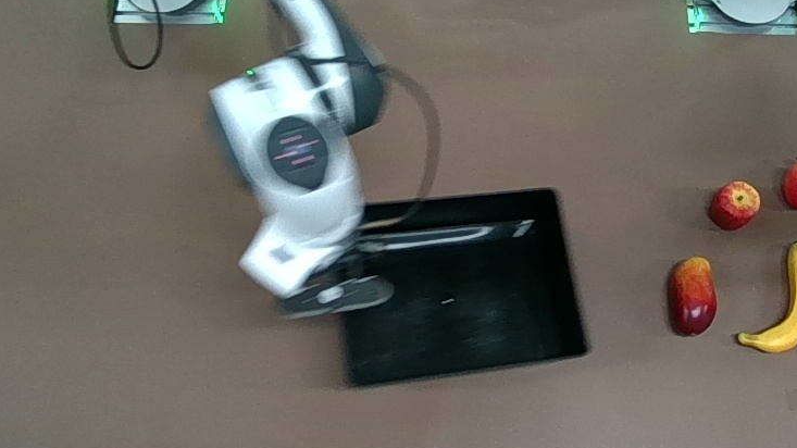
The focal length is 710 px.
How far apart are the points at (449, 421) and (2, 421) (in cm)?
65.0
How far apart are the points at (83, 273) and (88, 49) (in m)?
0.42
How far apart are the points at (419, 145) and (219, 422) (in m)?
0.54
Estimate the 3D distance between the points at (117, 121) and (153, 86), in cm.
8.4
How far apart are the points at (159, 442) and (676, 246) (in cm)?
83.6
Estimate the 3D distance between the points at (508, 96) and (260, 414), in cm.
65.5
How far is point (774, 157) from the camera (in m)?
1.17
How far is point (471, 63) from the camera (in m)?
1.22
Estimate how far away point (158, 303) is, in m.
1.09
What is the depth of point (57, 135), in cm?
119.0
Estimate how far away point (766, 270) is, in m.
1.11
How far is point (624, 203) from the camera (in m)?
1.14
